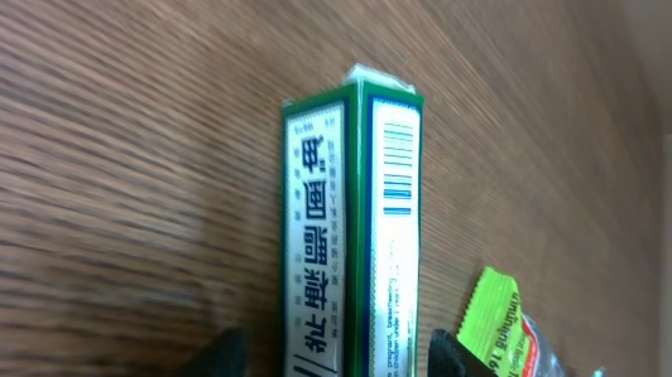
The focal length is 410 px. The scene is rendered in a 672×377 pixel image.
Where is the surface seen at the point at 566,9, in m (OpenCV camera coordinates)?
(0.170, -0.132, 0.302)

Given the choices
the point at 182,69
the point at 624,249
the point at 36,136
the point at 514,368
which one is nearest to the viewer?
the point at 36,136

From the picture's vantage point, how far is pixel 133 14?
9.0 cm

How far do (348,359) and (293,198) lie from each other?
4.1 centimetres

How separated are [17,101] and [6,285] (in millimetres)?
34

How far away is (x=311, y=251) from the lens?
98mm

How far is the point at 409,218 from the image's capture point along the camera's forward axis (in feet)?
0.309

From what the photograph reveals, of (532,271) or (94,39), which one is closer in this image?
(94,39)

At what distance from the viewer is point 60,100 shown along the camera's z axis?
3.13 inches

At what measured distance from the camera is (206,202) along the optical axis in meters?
0.100

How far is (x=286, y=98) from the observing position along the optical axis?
0.118 meters

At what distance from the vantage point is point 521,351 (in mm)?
170

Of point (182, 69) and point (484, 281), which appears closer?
point (182, 69)

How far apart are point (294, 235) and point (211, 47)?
5.1 centimetres

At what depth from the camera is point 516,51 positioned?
0.235 meters

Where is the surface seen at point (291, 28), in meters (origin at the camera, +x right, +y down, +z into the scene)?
(-0.013, -0.047, 0.121)

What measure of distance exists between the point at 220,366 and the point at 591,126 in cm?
36.2

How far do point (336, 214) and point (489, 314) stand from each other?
0.399ft

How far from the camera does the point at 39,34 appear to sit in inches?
3.07

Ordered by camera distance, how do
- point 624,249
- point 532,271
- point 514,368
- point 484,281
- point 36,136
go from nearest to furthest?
point 36,136
point 514,368
point 484,281
point 532,271
point 624,249

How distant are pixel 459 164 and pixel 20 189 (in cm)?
15.8

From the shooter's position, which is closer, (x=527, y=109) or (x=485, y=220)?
(x=485, y=220)

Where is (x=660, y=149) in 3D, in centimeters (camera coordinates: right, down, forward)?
(47.1, -5.7, 59.1)
